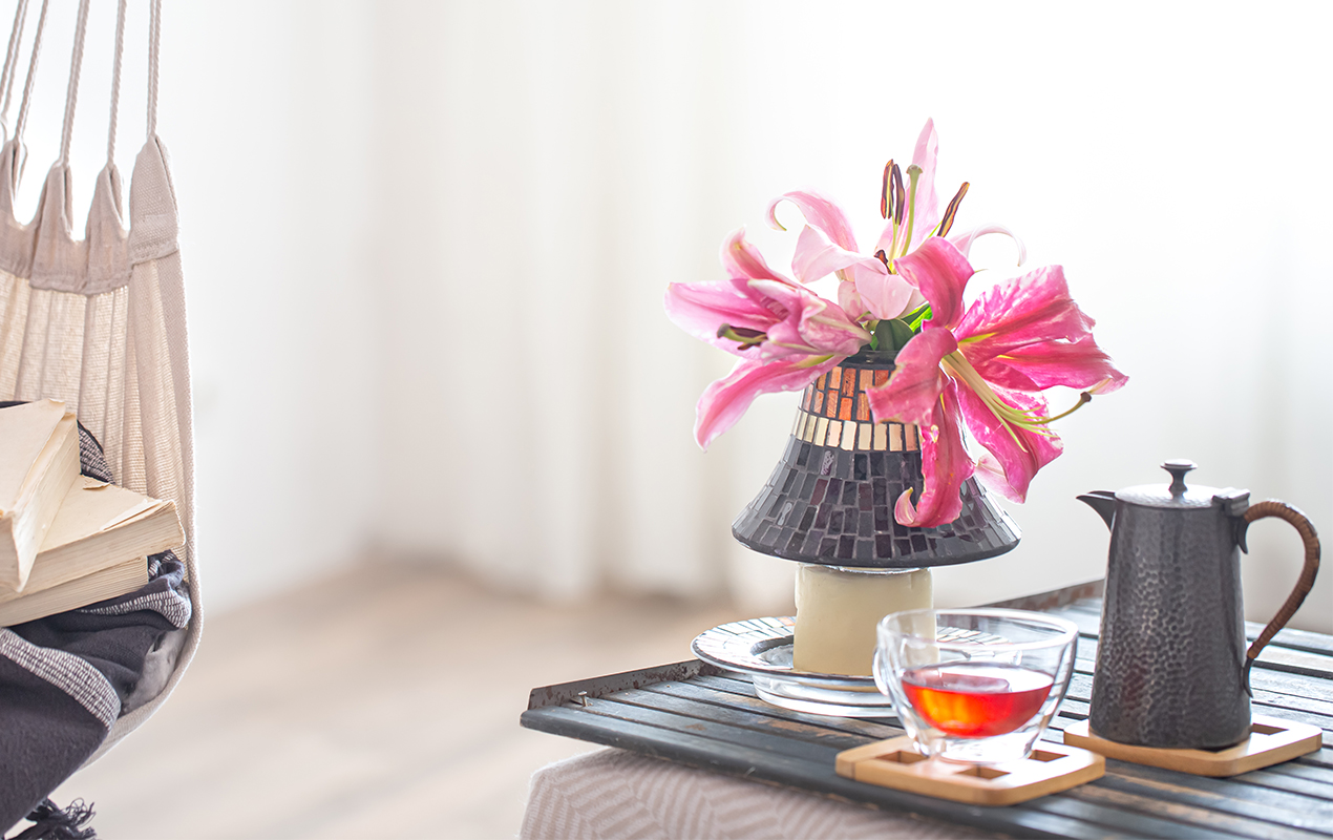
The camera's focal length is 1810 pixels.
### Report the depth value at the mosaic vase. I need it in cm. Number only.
108.7

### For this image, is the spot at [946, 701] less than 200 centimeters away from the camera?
Yes

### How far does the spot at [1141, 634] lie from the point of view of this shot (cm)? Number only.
98.6

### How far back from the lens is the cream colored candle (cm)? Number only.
108.7

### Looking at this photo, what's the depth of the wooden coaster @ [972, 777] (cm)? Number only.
93.4

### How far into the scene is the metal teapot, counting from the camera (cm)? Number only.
97.8

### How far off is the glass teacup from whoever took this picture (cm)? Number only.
94.1

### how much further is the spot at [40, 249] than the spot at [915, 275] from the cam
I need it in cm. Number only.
34.4

